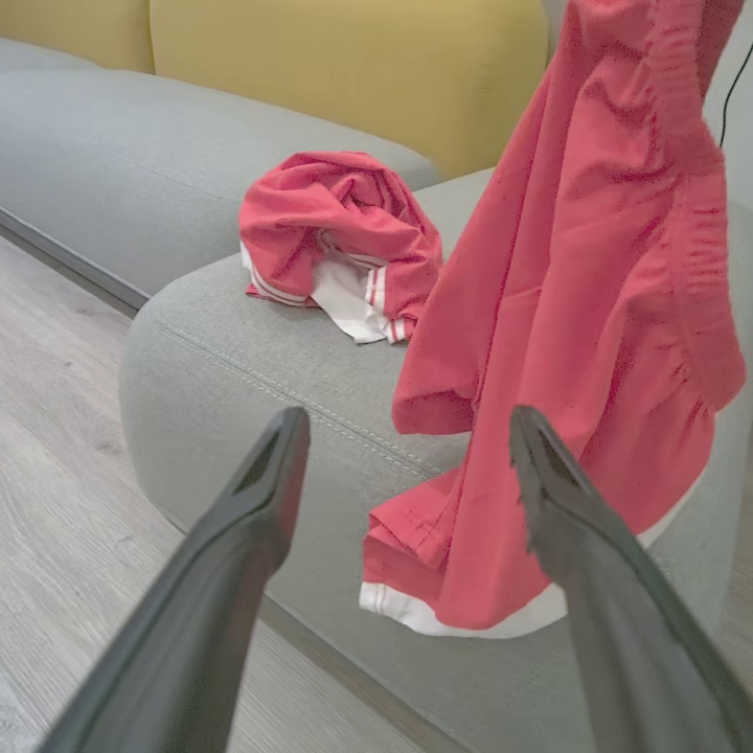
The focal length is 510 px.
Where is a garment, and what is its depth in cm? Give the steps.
Position in the image: (339, 236)
Endpoints: (310, 306), (375, 160)
Apparent size = √((375 − 310)² + (306 − 160)²) = 160 px
Real size ≈ 13.6 cm
Depth = focal length × real size ÷ apparent size = 510 × 13.6 ÷ 160 = 43.4 cm
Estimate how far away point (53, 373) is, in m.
0.87
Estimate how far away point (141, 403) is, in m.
0.49
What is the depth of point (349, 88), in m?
1.21
